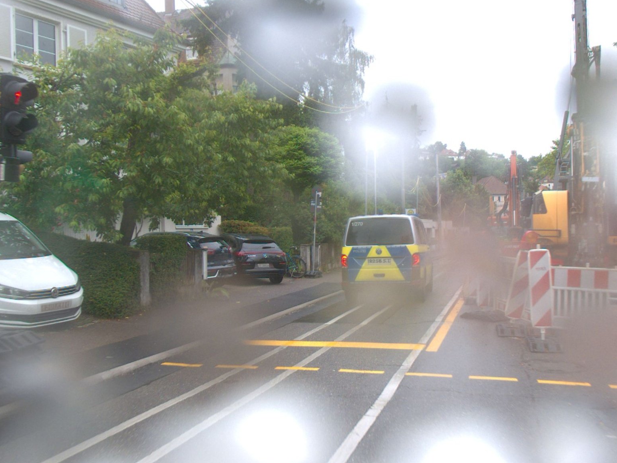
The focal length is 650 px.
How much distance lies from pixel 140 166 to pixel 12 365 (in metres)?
5.32

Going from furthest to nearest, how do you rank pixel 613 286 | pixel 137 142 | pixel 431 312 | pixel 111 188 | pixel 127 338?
pixel 137 142 → pixel 431 312 → pixel 111 188 → pixel 127 338 → pixel 613 286

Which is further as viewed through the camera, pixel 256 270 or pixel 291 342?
pixel 256 270

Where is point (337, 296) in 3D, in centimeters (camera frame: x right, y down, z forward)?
(76, 159, 1658)

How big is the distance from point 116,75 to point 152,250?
365 cm

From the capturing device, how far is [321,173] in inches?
1024

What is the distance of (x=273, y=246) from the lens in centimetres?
1932

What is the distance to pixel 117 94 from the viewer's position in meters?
11.6

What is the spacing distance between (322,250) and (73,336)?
15.7 m

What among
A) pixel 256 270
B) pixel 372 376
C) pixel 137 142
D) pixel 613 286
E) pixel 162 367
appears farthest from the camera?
pixel 256 270

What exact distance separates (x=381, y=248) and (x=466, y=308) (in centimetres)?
214

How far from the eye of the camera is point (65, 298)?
10.3 m

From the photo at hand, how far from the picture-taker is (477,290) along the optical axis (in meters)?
14.3

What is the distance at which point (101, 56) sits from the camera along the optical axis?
1099cm

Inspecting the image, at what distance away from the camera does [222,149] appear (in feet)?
45.3

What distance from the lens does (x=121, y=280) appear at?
12024 millimetres

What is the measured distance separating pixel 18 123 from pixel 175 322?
589 cm

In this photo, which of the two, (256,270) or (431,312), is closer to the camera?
(431,312)

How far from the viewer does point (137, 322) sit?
11.5 m

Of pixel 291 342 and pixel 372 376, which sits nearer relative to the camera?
pixel 372 376

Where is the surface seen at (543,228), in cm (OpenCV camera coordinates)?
(503, -5, 1367)

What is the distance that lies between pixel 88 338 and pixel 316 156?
58.5 ft

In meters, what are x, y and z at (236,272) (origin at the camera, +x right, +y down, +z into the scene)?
(-2.01, 1.10, 18.17)
